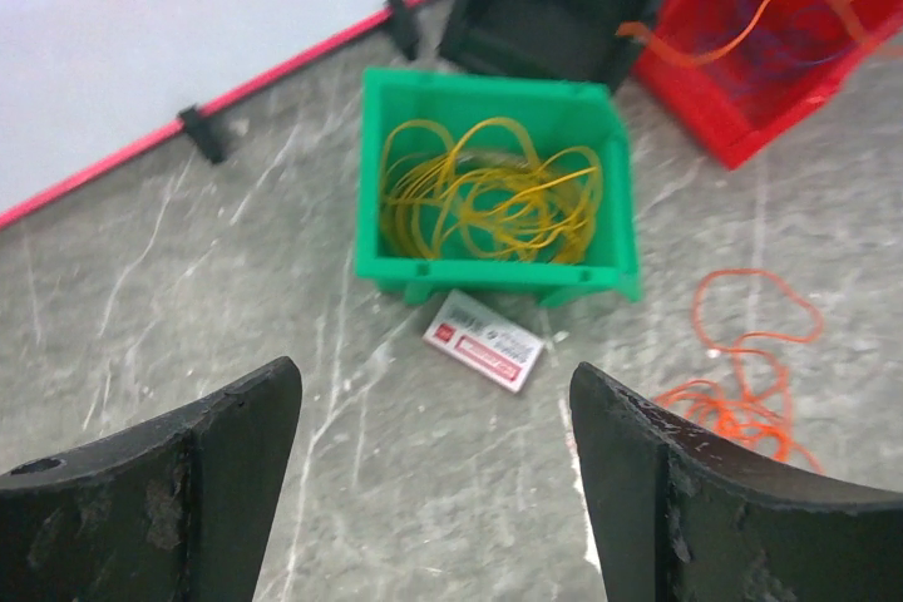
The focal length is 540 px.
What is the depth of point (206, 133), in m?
0.330
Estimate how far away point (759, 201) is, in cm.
41.2
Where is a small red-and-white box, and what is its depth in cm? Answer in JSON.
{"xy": [470, 332], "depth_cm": 34.3}
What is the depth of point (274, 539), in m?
0.319
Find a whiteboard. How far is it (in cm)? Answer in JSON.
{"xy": [64, 78], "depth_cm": 30.2}
